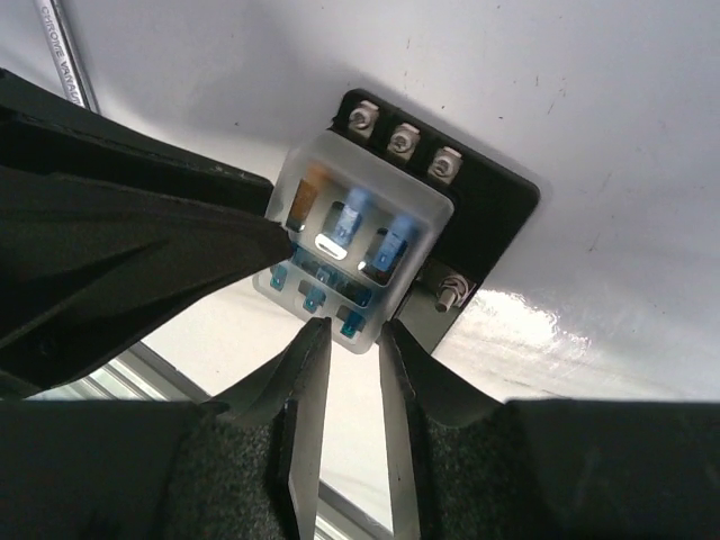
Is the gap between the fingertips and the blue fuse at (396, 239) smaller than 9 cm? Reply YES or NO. YES
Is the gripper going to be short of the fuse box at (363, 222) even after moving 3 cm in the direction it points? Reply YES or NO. NO
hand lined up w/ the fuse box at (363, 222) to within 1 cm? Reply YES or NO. NO
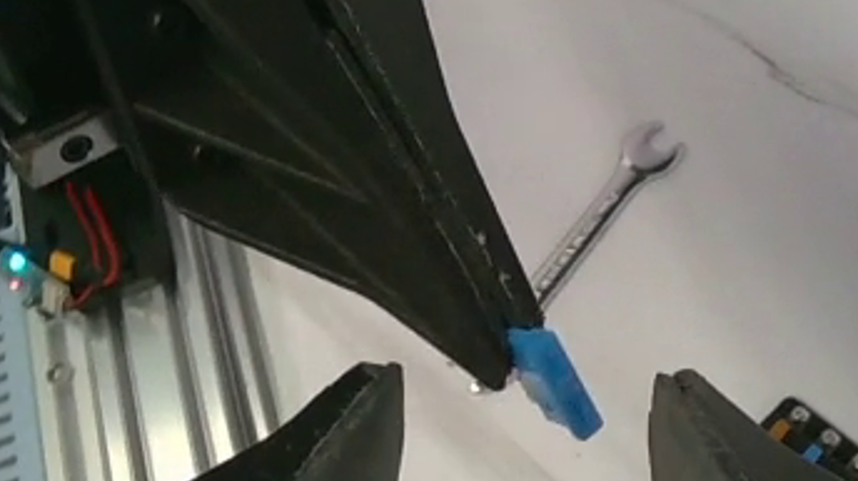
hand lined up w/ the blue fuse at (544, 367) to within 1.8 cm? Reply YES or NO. YES
